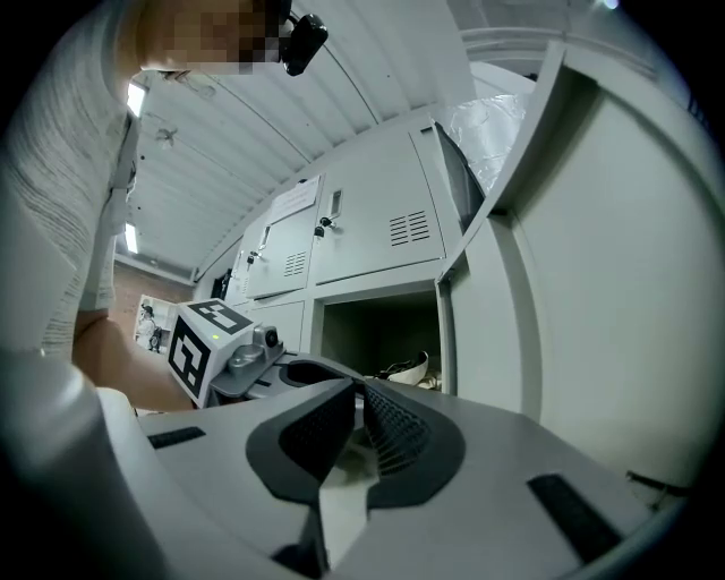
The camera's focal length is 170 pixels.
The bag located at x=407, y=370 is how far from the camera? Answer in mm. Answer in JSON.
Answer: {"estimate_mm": 281}
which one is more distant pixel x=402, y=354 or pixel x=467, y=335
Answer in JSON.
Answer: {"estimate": "pixel x=402, y=354"}
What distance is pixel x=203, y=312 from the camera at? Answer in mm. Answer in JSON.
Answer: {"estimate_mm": 117}
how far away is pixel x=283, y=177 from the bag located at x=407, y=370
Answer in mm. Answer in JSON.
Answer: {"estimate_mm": 1825}
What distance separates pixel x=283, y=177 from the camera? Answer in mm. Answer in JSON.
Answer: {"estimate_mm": 1367}
